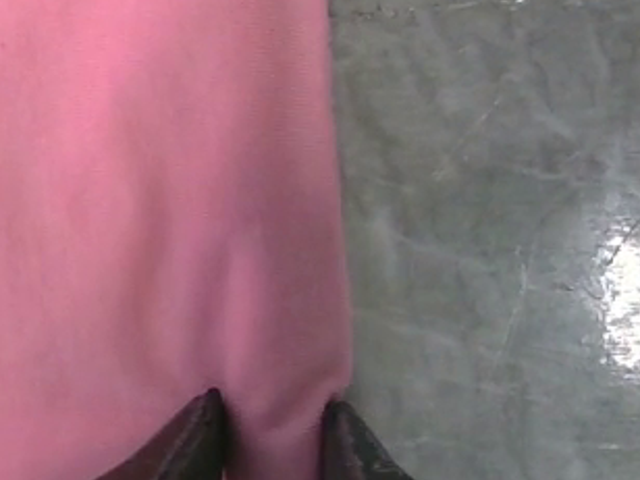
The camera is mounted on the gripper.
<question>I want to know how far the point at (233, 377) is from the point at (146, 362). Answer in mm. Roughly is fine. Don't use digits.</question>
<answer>sixteen millimetres</answer>
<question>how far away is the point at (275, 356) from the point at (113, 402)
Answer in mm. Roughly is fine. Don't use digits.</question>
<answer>thirty-two millimetres</answer>
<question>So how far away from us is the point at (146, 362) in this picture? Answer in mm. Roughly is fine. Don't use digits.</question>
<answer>one hundred forty-seven millimetres</answer>
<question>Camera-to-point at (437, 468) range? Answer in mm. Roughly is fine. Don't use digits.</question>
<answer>one hundred fifty-one millimetres</answer>
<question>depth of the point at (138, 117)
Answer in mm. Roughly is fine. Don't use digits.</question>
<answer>one hundred forty-three millimetres</answer>
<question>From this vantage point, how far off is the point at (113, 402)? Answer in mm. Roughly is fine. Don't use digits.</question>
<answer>one hundred forty-nine millimetres</answer>
